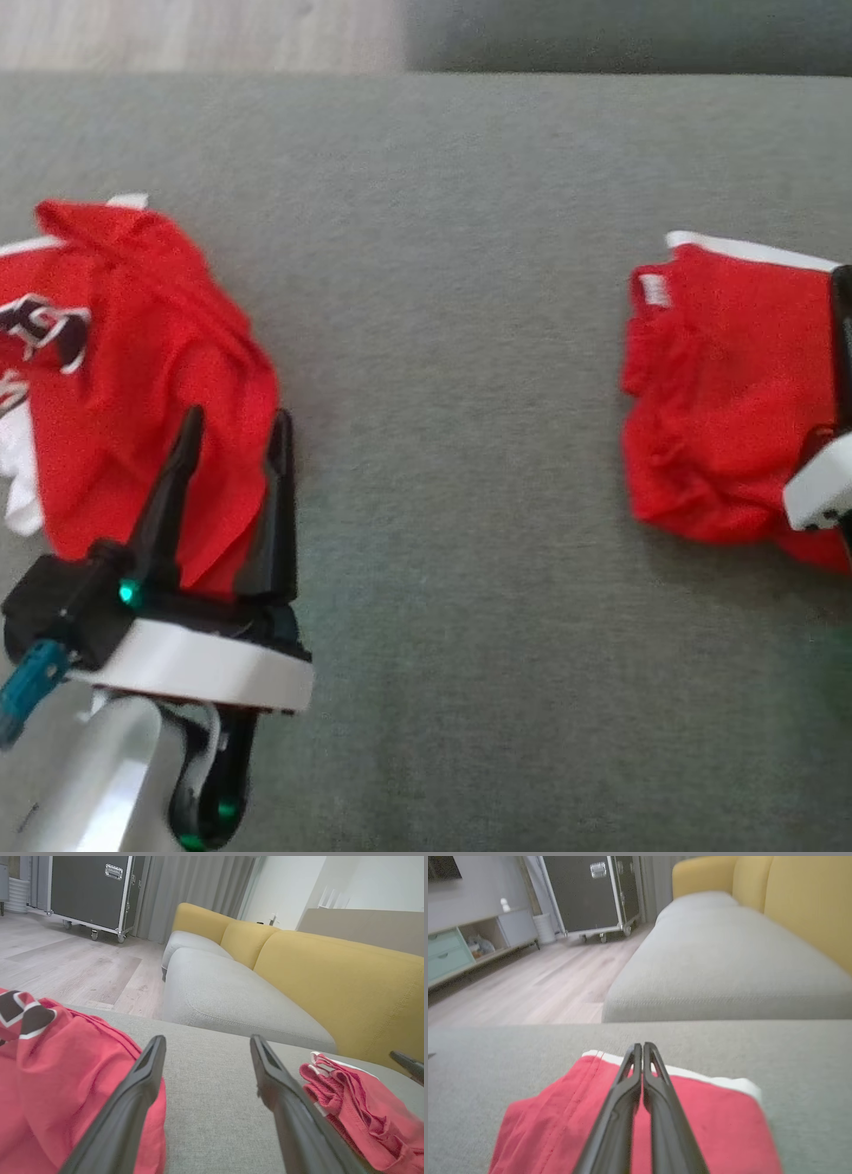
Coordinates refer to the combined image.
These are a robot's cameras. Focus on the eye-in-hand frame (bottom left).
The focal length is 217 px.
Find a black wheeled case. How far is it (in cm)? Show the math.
Position in the image: (91, 891)
Opposite edges: (50, 896), (129, 899)
Span in the image = √((129 − 50)² + (899 − 896)²) = 79 px
Real span ≈ 74.0 cm
Distance from the camera = focal length × real span / span in the image = 217 × 74.0 / 79 = 203.3 cm
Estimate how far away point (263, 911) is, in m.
2.476
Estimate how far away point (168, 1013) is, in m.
0.751
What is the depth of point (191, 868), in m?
2.996
